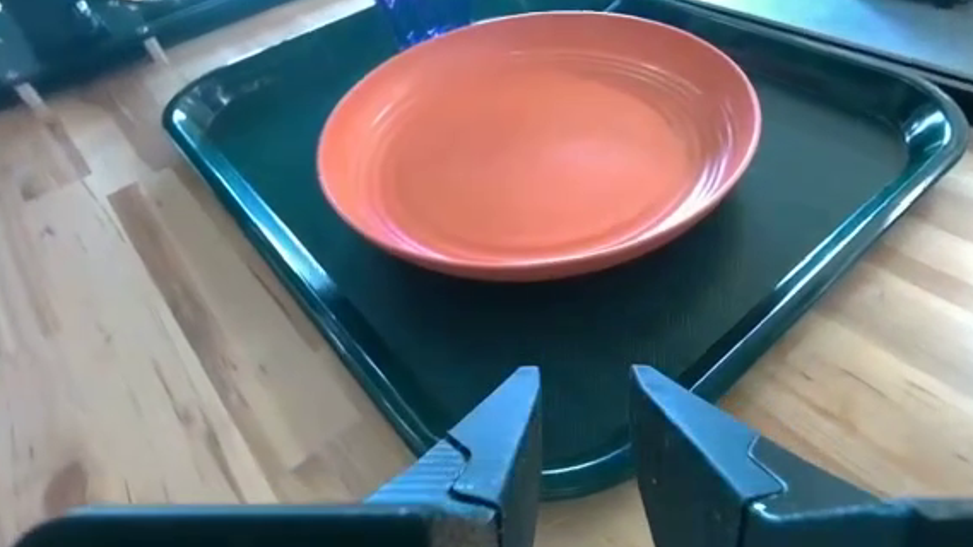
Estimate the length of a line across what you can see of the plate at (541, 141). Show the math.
Real span ~ 23.6 cm
Edge pixels: (318, 146), (754, 146)
Span in the image = 754 - 318 = 436 px
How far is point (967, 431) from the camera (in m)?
0.211
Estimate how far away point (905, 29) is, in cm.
212.5
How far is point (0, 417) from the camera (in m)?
0.260
